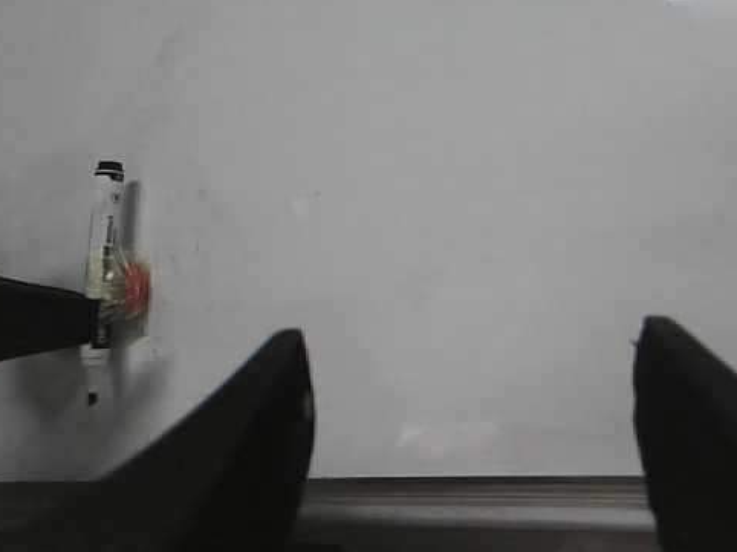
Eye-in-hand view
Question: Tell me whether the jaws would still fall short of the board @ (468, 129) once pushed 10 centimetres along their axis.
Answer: Yes

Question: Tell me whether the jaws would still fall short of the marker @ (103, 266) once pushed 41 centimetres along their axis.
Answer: No

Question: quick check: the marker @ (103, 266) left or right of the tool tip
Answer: Left

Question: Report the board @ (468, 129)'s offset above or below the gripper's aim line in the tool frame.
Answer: 3.5 centimetres down

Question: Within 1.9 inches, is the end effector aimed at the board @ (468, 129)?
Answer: Yes

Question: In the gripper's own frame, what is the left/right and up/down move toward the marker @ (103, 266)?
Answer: 20.8 centimetres to the left, 13.0 centimetres down

